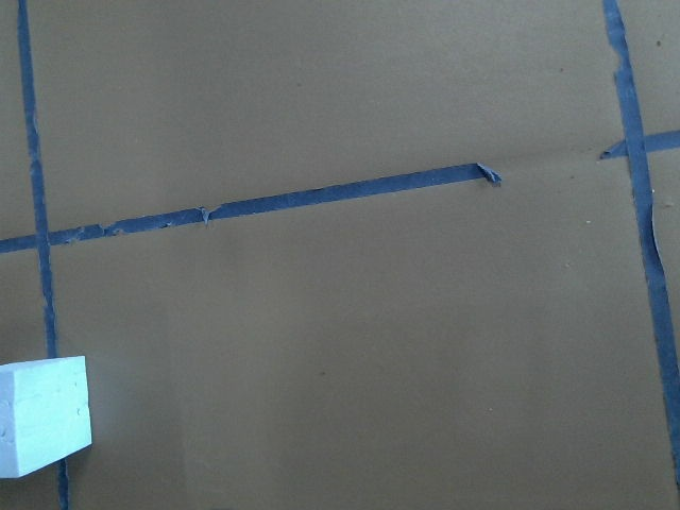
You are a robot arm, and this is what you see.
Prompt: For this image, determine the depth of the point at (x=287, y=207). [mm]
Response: around 321 millimeters

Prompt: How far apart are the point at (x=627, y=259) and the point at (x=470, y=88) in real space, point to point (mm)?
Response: around 137 millimeters

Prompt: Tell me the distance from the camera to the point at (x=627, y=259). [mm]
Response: around 282 millimeters

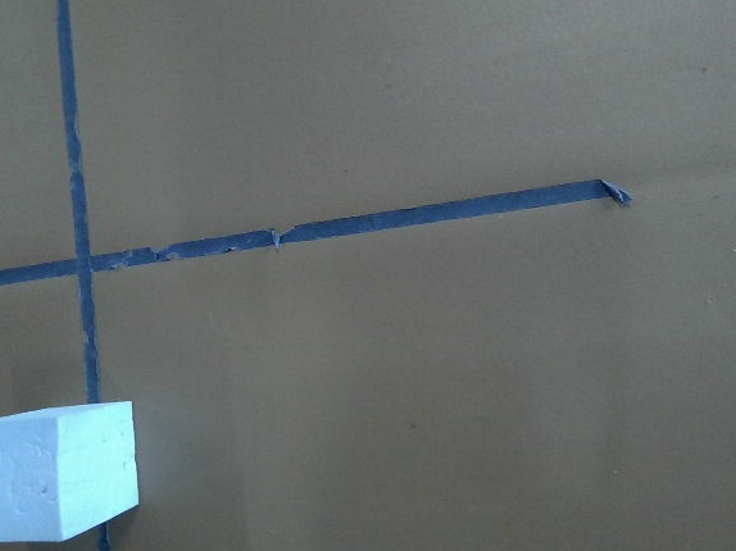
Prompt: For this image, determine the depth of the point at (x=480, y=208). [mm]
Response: around 317 millimeters

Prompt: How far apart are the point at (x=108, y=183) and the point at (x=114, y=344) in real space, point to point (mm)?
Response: around 99 millimeters

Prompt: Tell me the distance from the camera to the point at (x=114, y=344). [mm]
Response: around 362 millimeters

